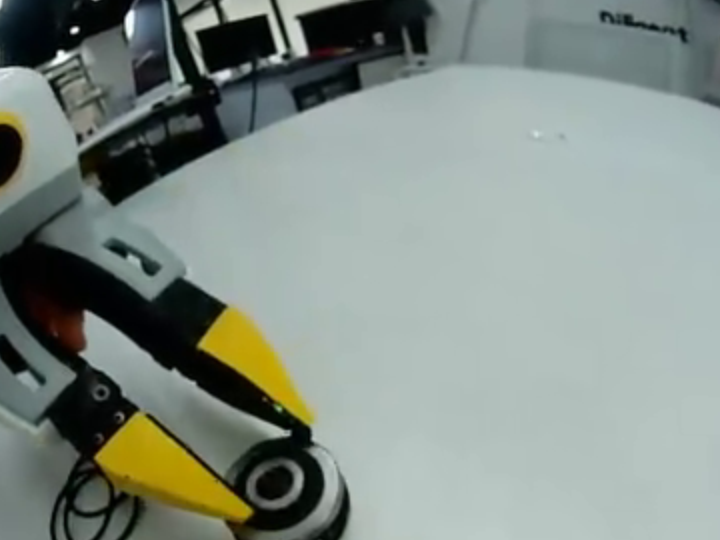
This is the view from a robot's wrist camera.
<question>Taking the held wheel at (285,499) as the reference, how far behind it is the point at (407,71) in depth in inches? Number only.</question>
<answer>80.8</answer>
